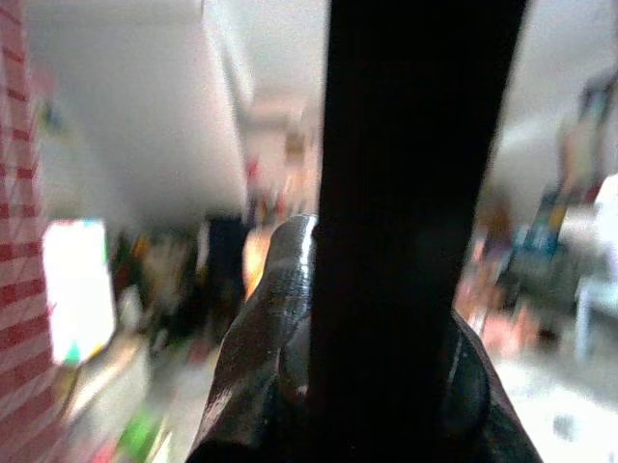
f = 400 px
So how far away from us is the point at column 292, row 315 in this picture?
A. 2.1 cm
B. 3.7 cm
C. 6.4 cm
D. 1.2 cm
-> C.
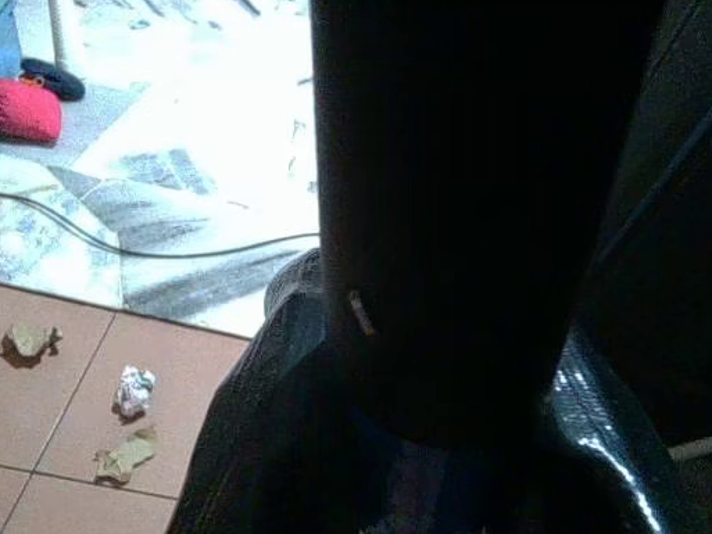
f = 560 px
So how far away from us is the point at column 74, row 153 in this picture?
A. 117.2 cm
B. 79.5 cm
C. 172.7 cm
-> A.
